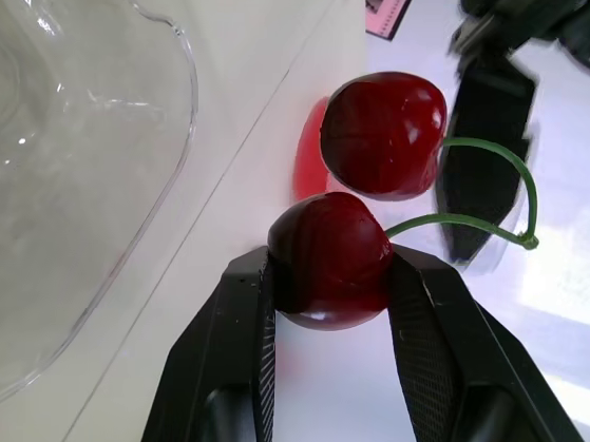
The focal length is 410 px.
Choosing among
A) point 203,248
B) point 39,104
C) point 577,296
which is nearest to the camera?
point 39,104

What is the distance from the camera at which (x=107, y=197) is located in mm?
236

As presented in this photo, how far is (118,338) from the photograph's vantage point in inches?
10.83

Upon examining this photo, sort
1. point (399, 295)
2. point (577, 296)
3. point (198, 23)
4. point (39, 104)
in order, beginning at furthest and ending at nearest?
point (577, 296) > point (198, 23) > point (39, 104) > point (399, 295)

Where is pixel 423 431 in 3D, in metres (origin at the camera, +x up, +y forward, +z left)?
(-0.037, 0.071, -0.022)

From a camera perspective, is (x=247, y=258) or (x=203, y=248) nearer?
(x=247, y=258)

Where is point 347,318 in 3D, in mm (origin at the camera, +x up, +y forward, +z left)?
(-21, 90, -11)

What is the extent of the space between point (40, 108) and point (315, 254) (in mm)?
166

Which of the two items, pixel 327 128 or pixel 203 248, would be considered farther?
pixel 203 248

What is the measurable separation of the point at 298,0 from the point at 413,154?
372 mm

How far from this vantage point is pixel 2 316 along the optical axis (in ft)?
0.632

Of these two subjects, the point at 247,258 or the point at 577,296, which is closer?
the point at 247,258

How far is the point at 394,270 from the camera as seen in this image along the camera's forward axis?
92 millimetres

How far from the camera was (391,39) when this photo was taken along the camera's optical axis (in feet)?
2.800

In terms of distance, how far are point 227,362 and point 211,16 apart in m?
0.280

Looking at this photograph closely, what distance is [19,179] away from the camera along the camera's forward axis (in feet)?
0.606

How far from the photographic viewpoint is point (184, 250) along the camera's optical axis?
326 mm

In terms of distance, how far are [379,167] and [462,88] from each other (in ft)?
0.268

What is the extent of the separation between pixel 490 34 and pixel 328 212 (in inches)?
3.80

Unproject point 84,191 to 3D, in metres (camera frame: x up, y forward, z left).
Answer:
(0.016, 0.221, 0.113)

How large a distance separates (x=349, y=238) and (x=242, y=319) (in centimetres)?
3.0

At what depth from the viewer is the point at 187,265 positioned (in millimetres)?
334

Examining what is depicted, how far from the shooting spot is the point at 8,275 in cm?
19.0
